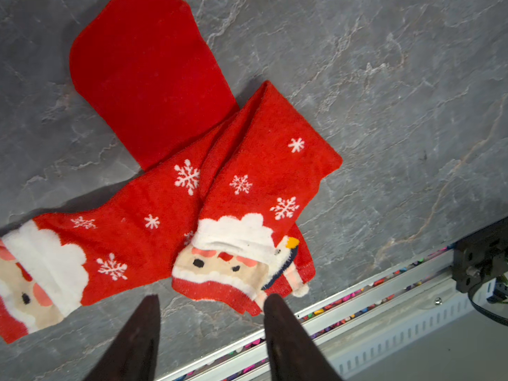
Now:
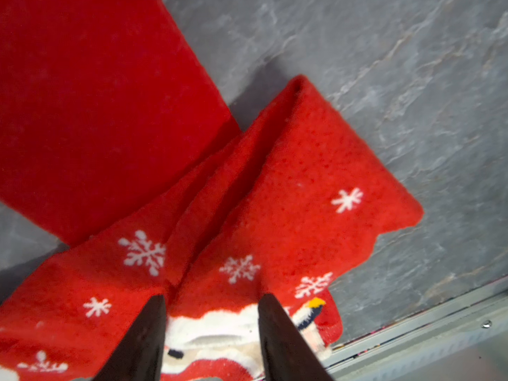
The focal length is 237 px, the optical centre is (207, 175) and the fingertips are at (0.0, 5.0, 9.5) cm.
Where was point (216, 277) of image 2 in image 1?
[227, 188]
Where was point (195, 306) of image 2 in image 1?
[215, 209]
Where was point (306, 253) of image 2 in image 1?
[278, 180]
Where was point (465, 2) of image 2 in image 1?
[346, 57]
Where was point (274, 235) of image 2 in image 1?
[259, 163]
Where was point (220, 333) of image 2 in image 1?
[228, 242]
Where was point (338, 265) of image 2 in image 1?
[298, 192]
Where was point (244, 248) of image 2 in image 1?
[242, 170]
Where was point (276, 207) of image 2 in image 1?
[259, 143]
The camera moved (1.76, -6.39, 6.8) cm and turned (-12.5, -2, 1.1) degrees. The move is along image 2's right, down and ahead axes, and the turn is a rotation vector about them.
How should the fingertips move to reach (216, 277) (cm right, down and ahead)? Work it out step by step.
Same point in image 1: (227, 188)
Lens distortion: small
Corrected for the turn = (227, 188) rotated by (12.5, 2, -1.1) degrees = (235, 135)
Disparity in y = 135 − 277 = -142 px
Pixels from centre = 135 − 175 = -40 px
Depth = (focal length × move down − pixels from centre × move ahead) / disparity = (237 × (-6.39) − (-40) × 6.8) / (-142) = (-1514.43 − (-272)) / (-142) = -1242.43 / (-142) = 8.7 cm
Right of the camera ≈ 0.3 cm
Down from the camera ≈ 3.5 cm
From the fingertips = (right, down, depth) − fingertips = (0.3, 3.5, 8.7) − (0.0, 5.0, 9.5) = (0.3, -1.5, -0.8) cm
Is that point where the fingertips would close? maybe
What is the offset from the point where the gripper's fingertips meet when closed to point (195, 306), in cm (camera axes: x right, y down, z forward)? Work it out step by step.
Same point in image 1: (215, 209)
Lens distortion: small
Corrected for the turn = (215, 209) rotated by (12.5, 2, -1.1) degrees = (223, 157)
Disparity in y = 157 − 306 = -149 px
Pixels from centre = 157 − 175 = -18 px
Depth = (focal length × move down − pixels from centre × move ahead) / disparity = (237 × (-6.39) − (-18) × 6.8) / (-149) = (-1514.43 − (-122.4)) / (-149) = -1392.03 / (-149) = 9.3 cm
Right of the camera ≈ -0.4 cm
Down from the camera ≈ 4.9 cm
From the fingertips = (right, down, depth) − fingertips = (-0.4, 4.9, 9.3) − (0.0, 5.0, 9.5) = (-0.4, -0.1, -0.2) cm
Is that point where the fingertips would close? yes
